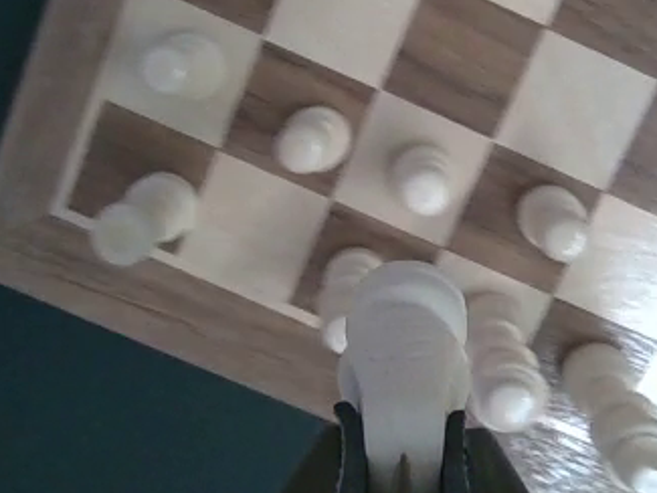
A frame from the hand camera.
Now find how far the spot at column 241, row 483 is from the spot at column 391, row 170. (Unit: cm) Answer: 11.3cm.
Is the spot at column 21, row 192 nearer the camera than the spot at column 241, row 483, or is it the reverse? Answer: The spot at column 21, row 192.
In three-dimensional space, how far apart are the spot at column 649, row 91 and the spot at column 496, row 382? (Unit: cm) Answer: 8.2cm.
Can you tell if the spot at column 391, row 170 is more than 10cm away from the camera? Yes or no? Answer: Yes.
